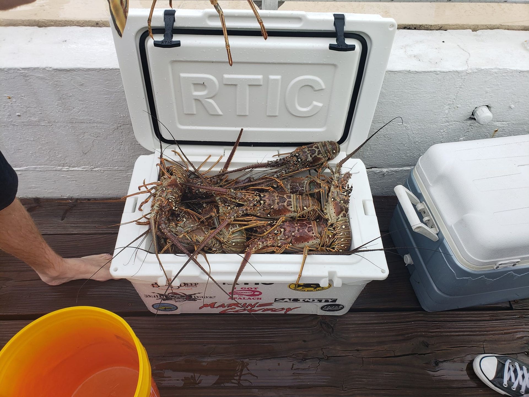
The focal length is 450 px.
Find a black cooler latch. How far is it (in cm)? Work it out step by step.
Location: (168, 31)
Edges: (166, 47), (170, 9)
Apparent span = sqrt((170 - 166)^2 + (47 - 9)^2) = 38 px
Real span ≈ 8.9 cm
Distance from the camera = focal length * real span / apparent span = 450 * 8.9 / 38 = 105.4 cm
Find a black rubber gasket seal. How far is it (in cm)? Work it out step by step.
Location: (248, 33)
Edges: (145, 85), (362, 75)
Apparent span = sqrt((362 - 145)^2 + (85 - 75)^2) = 217 px
Real span ≈ 54.2 cm
Distance from the camera = focal length * real span / apparent span = 450 * 54.2 / 217 = 112.4 cm
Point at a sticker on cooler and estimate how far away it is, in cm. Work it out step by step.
Location: (248, 307)
Edges: (199, 307), (299, 308)
Apparent span = sqrt((299 - 199)^2 + (308 - 307)^2) = 100 px
Real span ≈ 30.0 cm
Distance from the camera = focal length * real span / apparent span = 450 * 30.0 / 100 = 135.0 cm
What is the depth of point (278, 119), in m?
1.258
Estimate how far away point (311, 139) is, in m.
1.303
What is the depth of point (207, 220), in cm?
140.5
